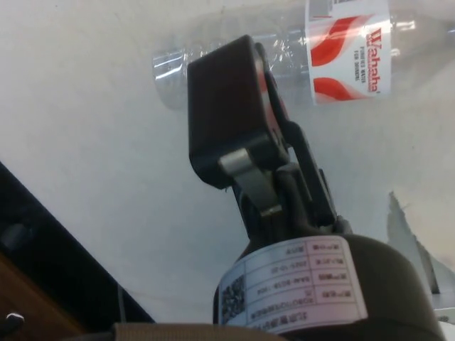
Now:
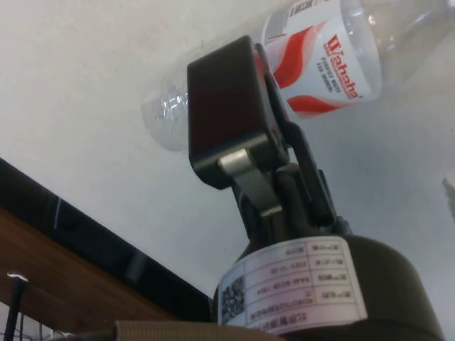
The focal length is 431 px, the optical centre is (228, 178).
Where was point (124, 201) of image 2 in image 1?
[66, 161]
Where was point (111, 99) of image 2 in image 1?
[100, 44]
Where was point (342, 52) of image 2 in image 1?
[380, 46]
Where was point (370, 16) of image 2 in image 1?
[413, 21]
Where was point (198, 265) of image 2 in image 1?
[124, 246]
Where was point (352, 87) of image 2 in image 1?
[376, 81]
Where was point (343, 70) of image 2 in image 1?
[375, 63]
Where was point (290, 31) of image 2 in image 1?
[337, 15]
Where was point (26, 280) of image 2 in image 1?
out of view
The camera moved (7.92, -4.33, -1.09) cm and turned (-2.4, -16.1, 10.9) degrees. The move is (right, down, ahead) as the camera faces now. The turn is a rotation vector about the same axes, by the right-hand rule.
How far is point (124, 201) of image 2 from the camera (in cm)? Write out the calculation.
Match in image 1: (66, 161)
Lens distortion: small
Corrected for the turn = (66, 161) rotated by (2.4, 16.1, -10.9) degrees = (191, 162)
Parallax in x = 191 - 124 = 67 px
Pixels from centre = 191 - 228 = -37 px
Depth = (focal length * move right - pixels from centre * move ahead) / parallax = (431 * 7.92 - (-37) * (-1.09)) / 67 = (3413.52 - 40.33) / 67 = 3373.19 / 67 = 50.3 cm
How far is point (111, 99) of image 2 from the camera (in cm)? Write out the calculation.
Match in image 1: (100, 44)
Lens distortion: small
Corrected for the turn = (100, 44) rotated by (2.4, 16.1, -10.9) degrees = (200, 46)
Parallax in x = 200 - 111 = 89 px
Pixels from centre = 200 - 228 = -28 px
Depth = (focal length * move right - pixels from centre * move ahead) / parallax = (431 * 7.92 - (-28) * (-1.09)) / 89 = (3413.52 - 30.52) / 89 = 3383 / 89 = 38.0 cm
